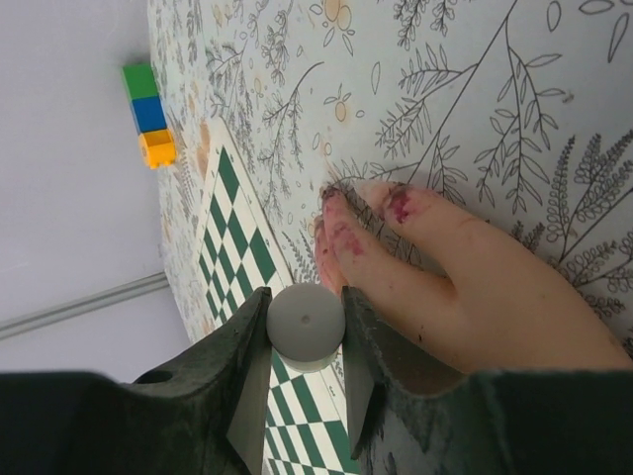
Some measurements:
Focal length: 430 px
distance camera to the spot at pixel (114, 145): 60.4 cm.
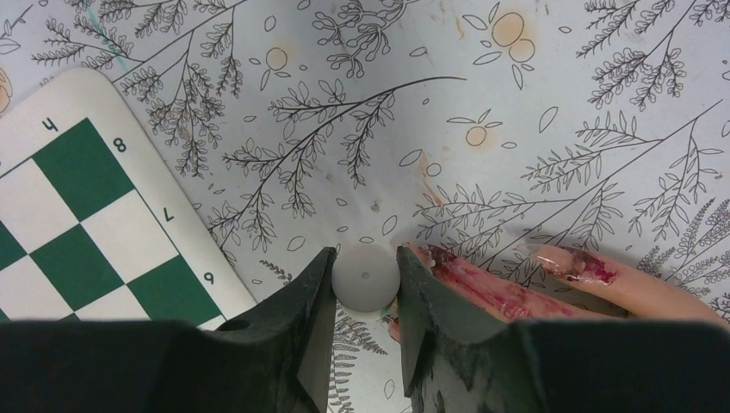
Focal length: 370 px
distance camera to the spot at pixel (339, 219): 17.1 cm.
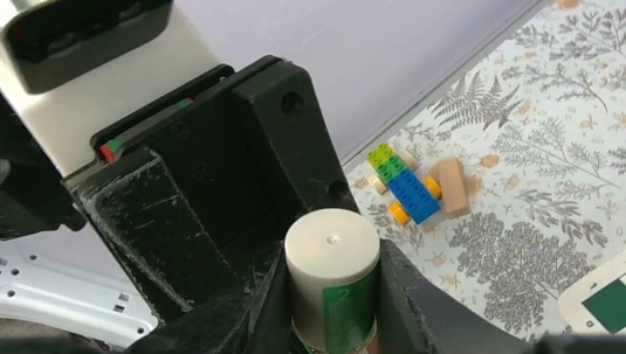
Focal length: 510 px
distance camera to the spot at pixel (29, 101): 13.4 cm.
